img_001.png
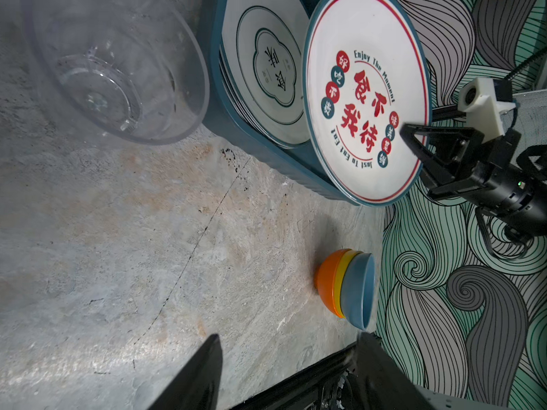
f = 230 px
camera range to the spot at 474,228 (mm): 645
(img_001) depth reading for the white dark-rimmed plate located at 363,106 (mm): 240
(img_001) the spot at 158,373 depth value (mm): 223
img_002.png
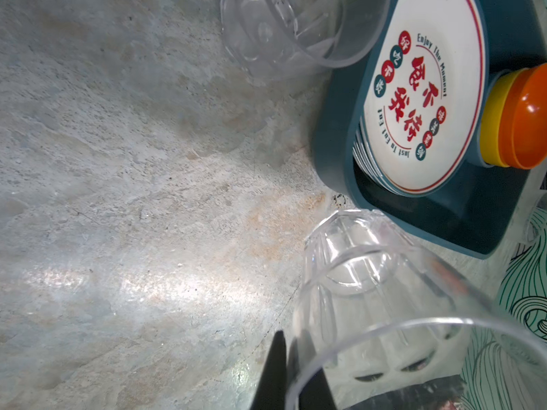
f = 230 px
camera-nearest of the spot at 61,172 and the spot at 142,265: spot at 61,172
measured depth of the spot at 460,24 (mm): 231
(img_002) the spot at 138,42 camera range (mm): 158
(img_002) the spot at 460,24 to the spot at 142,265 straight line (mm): 372
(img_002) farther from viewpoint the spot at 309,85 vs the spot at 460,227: spot at 460,227
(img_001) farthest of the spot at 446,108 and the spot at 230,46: spot at 446,108
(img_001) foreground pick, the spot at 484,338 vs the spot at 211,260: spot at 211,260
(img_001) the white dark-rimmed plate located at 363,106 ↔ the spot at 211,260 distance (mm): 230
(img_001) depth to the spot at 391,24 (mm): 238
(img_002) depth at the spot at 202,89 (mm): 179
